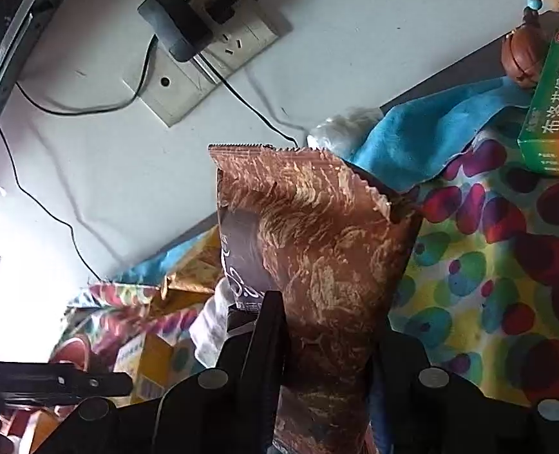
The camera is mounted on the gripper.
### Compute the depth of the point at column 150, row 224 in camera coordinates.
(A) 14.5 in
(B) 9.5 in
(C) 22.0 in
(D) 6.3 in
C

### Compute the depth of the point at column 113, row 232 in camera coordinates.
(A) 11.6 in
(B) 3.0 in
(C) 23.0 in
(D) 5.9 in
C

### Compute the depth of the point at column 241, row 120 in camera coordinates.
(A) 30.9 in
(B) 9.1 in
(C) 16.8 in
C

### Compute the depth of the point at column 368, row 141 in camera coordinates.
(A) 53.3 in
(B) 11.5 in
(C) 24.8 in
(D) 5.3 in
B

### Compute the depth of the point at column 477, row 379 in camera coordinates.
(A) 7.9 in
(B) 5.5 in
B

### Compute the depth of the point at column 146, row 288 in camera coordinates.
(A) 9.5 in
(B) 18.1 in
B

